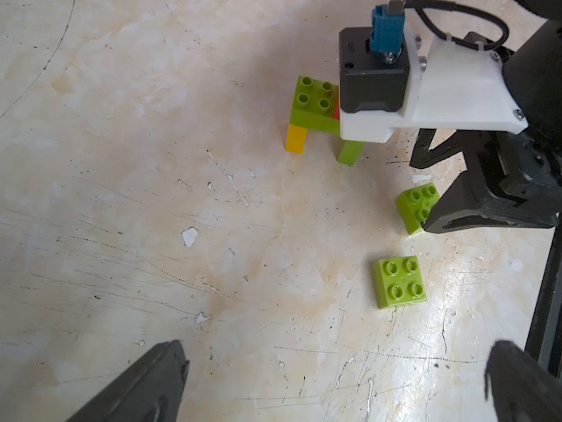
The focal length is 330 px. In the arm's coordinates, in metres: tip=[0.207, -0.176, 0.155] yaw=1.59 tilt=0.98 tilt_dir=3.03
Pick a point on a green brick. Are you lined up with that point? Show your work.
Green brick: pixel (400, 284)
Where the gripper would land, going straight down: (291, 364)
Error right in the image ≈ 0.076 m
Error up in the image ≈ 0.048 m
Image right, in the arm's axes = (cos(yaw), sin(yaw)) = (cos(1.59), sin(1.59)) = (-0.019, 1.000)
Image up, in the arm's axes = (-sin(yaw), cos(yaw)) = (-1.000, -0.019)
Move = error right × image right + error up × image up = 0.076 × (-0.019, 1.000) + 0.048 × (-1.000, -0.019) = (-0.049, 0.075) m
Target = tip + move = (0.207, -0.176) + (-0.049, 0.075) = (0.158, -0.101) m
Distance to move = √((-0.049)² + 0.075²) = 0.090 m
Lined up (within 0.02 m)? 0.090 ≥ 0.02, so no
